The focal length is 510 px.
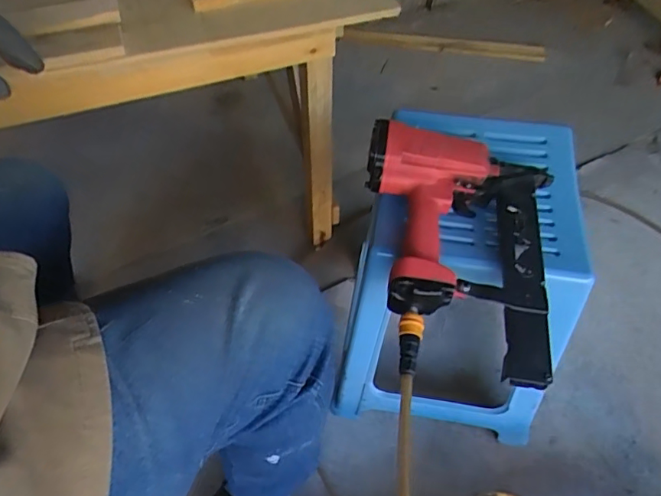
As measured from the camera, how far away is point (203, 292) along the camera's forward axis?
1.512 ft

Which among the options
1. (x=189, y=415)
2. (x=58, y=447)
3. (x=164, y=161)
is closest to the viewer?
(x=58, y=447)

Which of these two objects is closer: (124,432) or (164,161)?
(124,432)

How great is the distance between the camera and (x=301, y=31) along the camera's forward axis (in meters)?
0.82

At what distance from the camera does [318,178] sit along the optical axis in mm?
1093

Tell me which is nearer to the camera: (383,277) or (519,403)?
(383,277)

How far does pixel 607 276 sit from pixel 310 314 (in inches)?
37.58

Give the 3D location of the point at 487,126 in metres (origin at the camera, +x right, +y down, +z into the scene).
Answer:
(0.255, -0.196, 0.832)

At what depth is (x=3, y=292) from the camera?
36.4cm

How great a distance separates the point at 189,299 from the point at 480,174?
436 millimetres

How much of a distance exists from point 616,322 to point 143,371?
41.94 inches

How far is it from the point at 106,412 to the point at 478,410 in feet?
2.28

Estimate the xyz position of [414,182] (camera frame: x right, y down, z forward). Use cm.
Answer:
(11.2, -8.8, 68.9)

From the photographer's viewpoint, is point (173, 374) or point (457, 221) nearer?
point (173, 374)

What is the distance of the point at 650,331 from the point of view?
3.689 ft

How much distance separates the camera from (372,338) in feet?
2.56

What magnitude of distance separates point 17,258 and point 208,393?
17.9 cm

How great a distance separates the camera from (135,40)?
672 mm

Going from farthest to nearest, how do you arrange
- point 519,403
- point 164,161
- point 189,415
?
point 164,161 > point 519,403 > point 189,415

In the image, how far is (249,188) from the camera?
4.895ft

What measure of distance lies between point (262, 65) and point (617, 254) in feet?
3.14

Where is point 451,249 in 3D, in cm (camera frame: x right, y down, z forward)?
(15.8, 0.1, 67.0)

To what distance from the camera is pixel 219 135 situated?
5.144 feet
